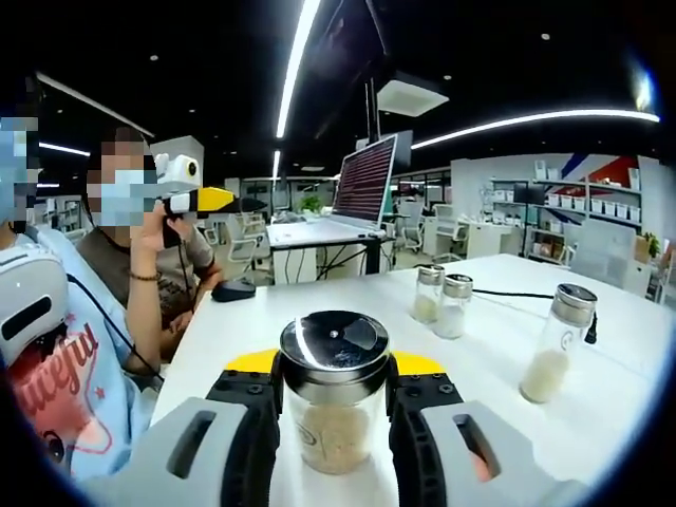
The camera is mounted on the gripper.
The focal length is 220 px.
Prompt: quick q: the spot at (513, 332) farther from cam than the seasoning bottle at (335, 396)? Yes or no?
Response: yes

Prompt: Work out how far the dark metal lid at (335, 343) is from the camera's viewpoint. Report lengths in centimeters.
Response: 9.4 centimeters

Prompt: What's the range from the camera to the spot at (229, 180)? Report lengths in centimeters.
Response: 461.6 centimeters

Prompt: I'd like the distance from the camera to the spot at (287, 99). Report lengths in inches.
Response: 100.2 inches

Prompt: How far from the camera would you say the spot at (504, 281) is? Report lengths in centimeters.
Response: 49.6 centimeters

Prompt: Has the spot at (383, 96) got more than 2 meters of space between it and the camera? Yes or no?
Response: yes

